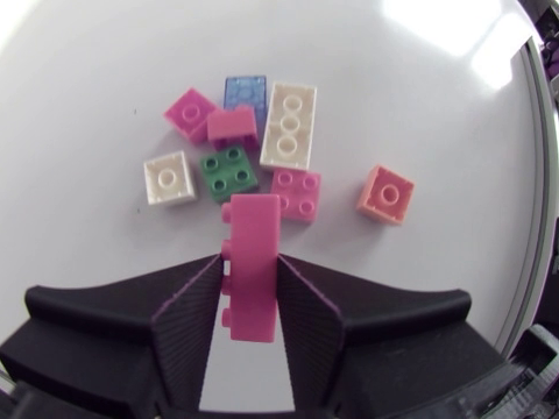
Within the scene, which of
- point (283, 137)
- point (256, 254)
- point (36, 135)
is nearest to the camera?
point (256, 254)

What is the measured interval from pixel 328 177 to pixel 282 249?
0.201 ft

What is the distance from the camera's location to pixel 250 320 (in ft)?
0.373

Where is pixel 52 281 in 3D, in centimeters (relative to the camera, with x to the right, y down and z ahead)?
(-21.1, 7.5, 17.6)

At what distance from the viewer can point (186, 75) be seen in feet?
0.658

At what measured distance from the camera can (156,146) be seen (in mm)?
192

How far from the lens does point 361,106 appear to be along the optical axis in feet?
0.645

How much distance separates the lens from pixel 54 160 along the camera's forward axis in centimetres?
19.1

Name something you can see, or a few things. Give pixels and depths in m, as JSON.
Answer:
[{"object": "long white brick", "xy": [287, 123], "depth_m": 0.175}, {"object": "long pink brick", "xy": [257, 227], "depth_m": 0.111}, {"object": "blue brick", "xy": [243, 94], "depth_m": 0.178}, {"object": "green brick", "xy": [231, 175], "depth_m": 0.169}]

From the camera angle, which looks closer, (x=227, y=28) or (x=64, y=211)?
(x=64, y=211)

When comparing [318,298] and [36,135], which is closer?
[318,298]

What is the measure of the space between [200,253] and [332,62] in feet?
0.625

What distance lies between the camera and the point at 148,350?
0.133 ft

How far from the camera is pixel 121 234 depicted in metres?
0.183

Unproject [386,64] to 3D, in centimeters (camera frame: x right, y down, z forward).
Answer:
(10.2, -12.8, 20.2)

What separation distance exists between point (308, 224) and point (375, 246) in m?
0.053

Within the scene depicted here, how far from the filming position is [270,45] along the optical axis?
0.204 metres

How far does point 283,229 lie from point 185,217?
7.2cm
